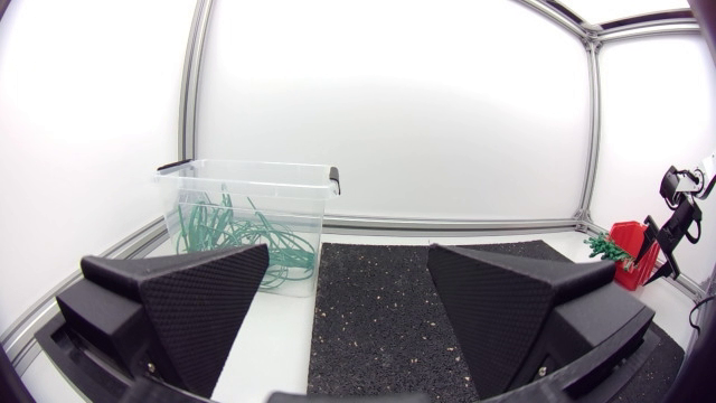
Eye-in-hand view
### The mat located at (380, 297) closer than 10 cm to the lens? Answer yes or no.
No

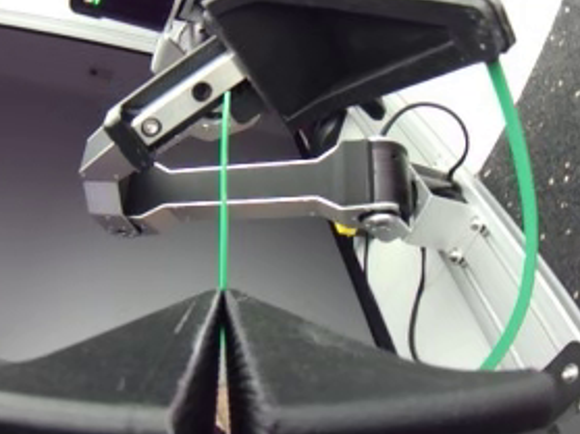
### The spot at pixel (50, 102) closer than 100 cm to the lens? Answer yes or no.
Yes

